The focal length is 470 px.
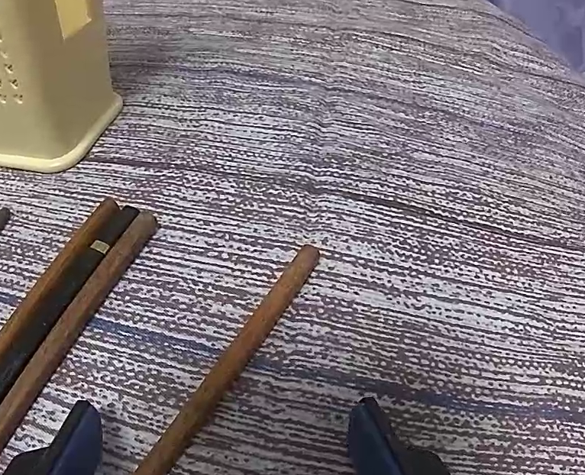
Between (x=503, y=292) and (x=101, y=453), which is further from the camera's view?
(x=503, y=292)

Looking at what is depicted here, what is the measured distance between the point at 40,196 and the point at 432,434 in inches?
6.56

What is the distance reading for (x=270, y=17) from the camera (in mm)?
302

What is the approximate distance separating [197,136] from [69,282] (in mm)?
91

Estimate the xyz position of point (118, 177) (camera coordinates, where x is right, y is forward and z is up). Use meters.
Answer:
(-0.069, 0.180, 0.025)

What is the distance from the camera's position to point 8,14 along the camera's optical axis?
0.127 meters

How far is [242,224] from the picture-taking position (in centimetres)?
16.7

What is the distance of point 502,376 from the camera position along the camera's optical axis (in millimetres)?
133

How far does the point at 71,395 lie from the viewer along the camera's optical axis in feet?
0.387

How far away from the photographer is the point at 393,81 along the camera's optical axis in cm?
25.0

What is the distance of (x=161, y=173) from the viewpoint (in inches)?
7.13

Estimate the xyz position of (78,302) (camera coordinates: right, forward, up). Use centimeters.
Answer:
(-6.5, 13.3, -1.9)

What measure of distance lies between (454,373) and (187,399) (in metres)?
0.080

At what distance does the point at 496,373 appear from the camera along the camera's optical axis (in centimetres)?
13.4

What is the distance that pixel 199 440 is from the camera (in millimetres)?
114

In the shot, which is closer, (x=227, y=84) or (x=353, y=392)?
(x=353, y=392)

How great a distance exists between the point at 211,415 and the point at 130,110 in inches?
6.14

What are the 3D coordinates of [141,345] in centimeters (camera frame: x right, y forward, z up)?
(-4.4, 13.2, -3.2)

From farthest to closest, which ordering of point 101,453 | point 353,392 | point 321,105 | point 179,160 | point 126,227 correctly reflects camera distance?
point 321,105, point 179,160, point 126,227, point 353,392, point 101,453

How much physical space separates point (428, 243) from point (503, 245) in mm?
33

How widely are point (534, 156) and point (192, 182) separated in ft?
0.554

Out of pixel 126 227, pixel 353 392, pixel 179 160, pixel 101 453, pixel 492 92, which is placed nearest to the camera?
pixel 101 453

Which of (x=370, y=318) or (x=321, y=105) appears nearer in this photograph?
(x=370, y=318)
